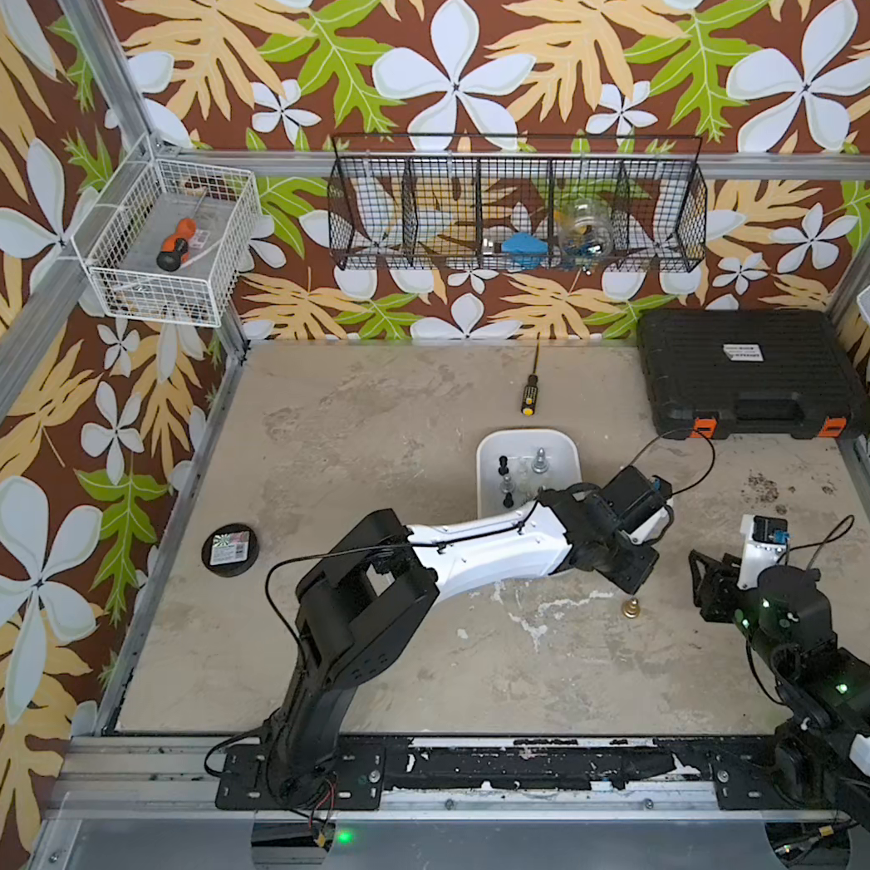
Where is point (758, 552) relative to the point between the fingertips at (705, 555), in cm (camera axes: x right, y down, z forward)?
2.8, -2.9, -10.4
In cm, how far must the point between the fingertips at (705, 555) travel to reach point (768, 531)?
14.0
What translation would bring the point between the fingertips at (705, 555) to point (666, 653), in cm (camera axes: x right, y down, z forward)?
-5.1, 14.1, 1.3
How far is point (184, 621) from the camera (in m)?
0.884
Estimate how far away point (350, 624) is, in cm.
50.2
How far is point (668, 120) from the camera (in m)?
0.916
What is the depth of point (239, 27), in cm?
81.7
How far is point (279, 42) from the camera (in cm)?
83.2
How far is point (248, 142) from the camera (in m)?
0.944
